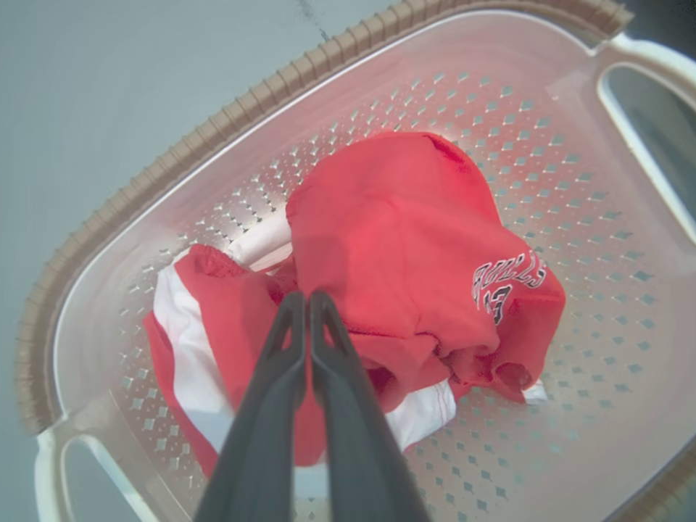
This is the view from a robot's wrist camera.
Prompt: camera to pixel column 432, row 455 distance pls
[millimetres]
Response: Its depth is about 242 millimetres.

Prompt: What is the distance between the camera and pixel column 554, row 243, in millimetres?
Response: 224 millimetres from the camera.

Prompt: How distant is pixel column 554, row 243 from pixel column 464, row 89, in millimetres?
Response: The distance is about 109 millimetres.

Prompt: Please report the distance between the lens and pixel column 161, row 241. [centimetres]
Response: Depth: 15.6 centimetres.

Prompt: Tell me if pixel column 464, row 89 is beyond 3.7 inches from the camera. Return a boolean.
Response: true

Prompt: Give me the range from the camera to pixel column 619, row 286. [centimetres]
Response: Somewhere near 19.9 centimetres.

